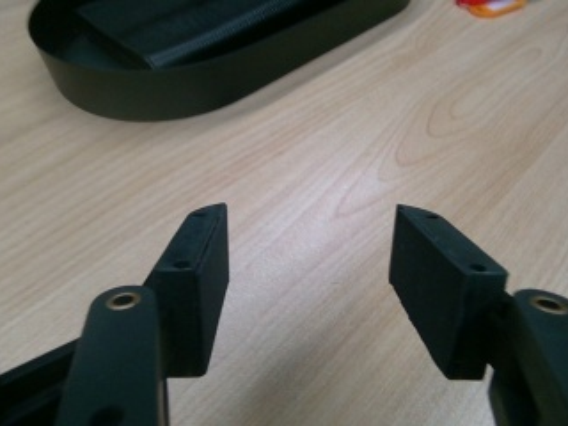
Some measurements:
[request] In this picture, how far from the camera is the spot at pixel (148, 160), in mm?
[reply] 191 mm
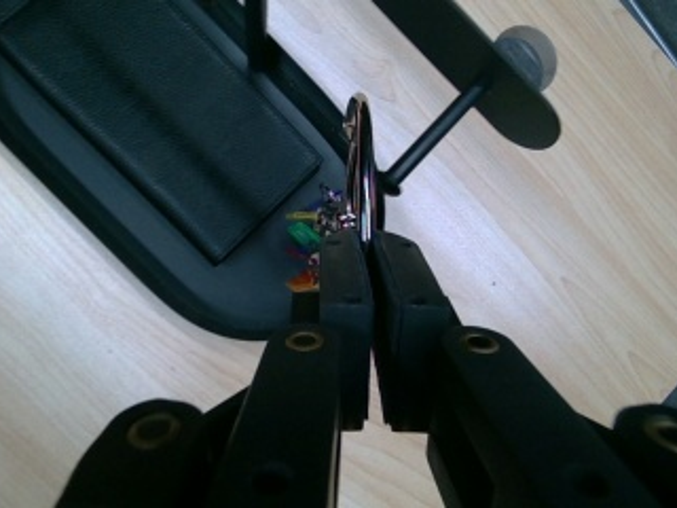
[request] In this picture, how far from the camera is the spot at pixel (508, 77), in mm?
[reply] 159 mm
